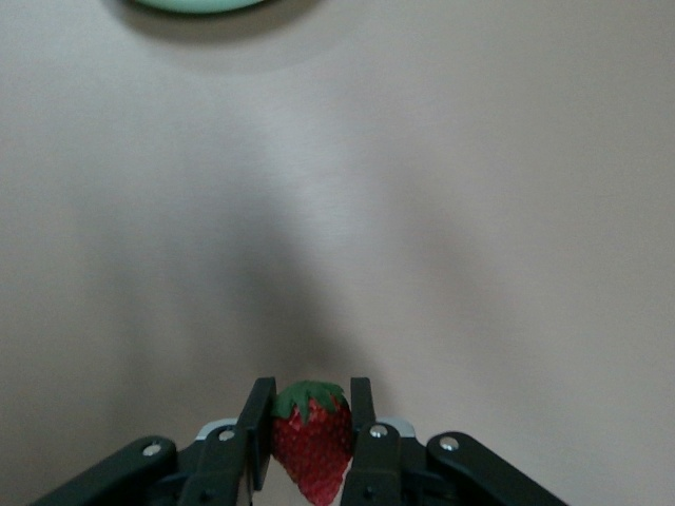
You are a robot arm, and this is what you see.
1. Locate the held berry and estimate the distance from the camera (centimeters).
(x=313, y=436), 13.1 cm
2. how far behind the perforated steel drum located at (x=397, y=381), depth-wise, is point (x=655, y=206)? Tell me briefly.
I can't tell, because I don't see any perforated steel drum.
